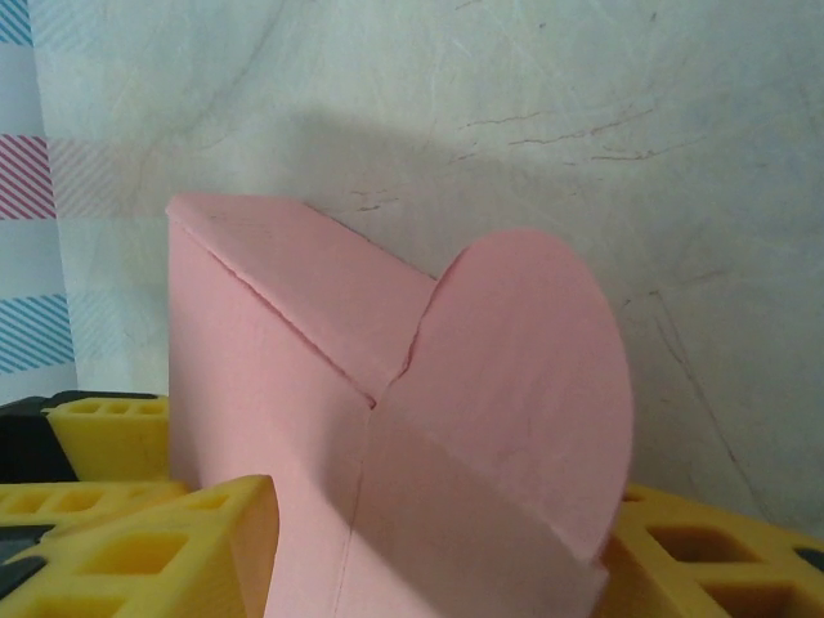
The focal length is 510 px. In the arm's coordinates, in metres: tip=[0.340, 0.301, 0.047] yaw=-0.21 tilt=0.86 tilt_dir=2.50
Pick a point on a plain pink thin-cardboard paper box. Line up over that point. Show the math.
Plain pink thin-cardboard paper box: pixel (439, 428)
Going straight down, the gripper lands at: (414, 501)
Offset right in the picture ≈ 0.013 m
Offset up in the picture ≈ 0.020 m
Picture right, in the arm's axes = (cos(yaw), sin(yaw)) = (cos(-0.21), sin(-0.21)) = (0.978, -0.208)
Picture up, in the arm's axes = (-sin(yaw), cos(yaw)) = (0.208, 0.978)
Move = offset right · picture right + offset up · picture up = 0.013 · (0.978, -0.208) + 0.020 · (0.208, 0.978) = (0.017, 0.017) m
Goal = tip + move = (0.340, 0.301) + (0.017, 0.017) = (0.357, 0.318) m
Length of the move = √(0.017² + 0.017²) = 0.024 m
Lined up before the move (within 0.02 m)? 0.024 ≥ 0.02, so no
